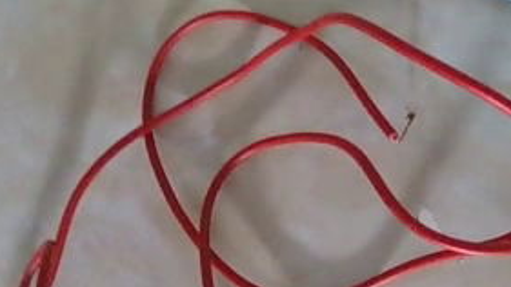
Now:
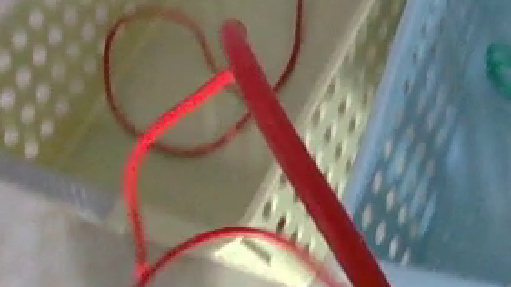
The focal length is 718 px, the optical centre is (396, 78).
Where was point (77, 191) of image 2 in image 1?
out of view
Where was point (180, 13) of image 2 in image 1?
out of view
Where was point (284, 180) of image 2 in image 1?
out of view
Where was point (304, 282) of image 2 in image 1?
out of view
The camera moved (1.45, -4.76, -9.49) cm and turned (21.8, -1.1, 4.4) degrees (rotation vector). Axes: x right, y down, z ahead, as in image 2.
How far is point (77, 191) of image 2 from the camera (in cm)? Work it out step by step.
Same point in image 1: out of view, so can't triangulate
Estimated depth ≈ 30.0 cm
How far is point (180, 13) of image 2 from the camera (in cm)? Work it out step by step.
Same point in image 1: out of view, so can't triangulate
Estimated depth ≈ 46.9 cm
